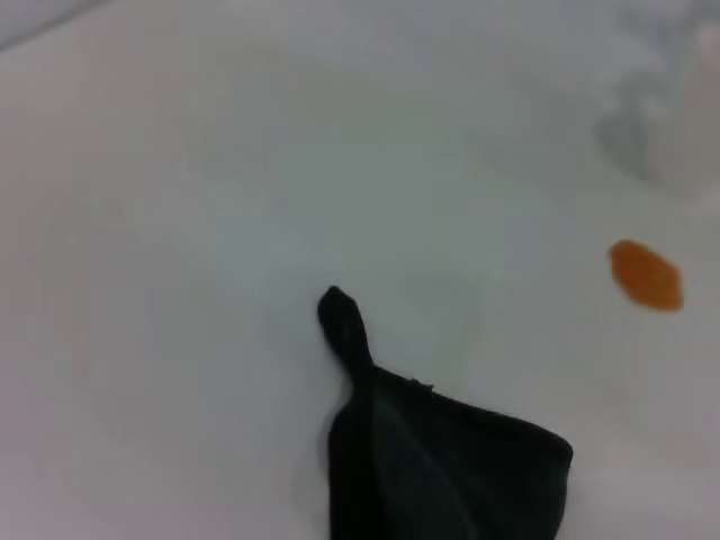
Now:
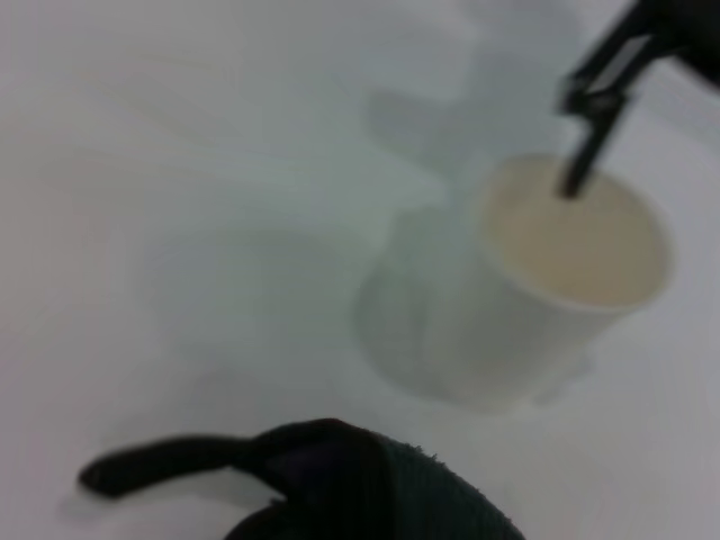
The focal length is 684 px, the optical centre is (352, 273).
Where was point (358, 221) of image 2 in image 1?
[605, 89]
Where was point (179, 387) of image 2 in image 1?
[496, 145]
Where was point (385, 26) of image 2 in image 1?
out of view
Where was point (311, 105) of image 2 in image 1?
[575, 21]
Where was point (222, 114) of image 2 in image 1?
[516, 17]
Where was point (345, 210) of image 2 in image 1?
[597, 82]
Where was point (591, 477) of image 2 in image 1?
out of view
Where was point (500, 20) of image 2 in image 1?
out of view
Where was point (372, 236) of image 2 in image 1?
[615, 99]
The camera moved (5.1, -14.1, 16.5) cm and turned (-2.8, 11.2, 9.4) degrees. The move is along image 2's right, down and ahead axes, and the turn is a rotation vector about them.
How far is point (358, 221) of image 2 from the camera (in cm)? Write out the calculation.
Match in image 1: (605, 89)
Lens distortion: small
Corrected for the turn = (605, 89) rotated by (2.8, -11.2, -9.4) degrees = (430, 35)
Disparity in y = 35 − 221 = -186 px
Pixels from centre = 35 − 273 = -238 px
Depth = (focal length × move down − pixels from centre × move ahead) / disparity = (684 × (-14.1) − (-238) × 16.5) / (-186) = (-9644.4 − (-3927)) / (-186) = -5717.4 / (-186) = 30.7 cm
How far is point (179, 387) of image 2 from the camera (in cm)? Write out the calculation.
Match in image 1: (496, 145)
Lens distortion: small
Corrected for the turn = (496, 145) rotated by (2.8, -11.2, -9.4) degrees = (336, 102)
Disparity in y = 102 − 387 = -285 px
Pixels from centre = 102 − 273 = -171 px
Depth = (focal length × move down − pixels from centre × move ahead) / disparity = (684 × (-14.1) − (-171) × 16.5) / (-285) = (-9644.4 − (-2821.5)) / (-285) = -6822.9 / (-285) = 23.9 cm
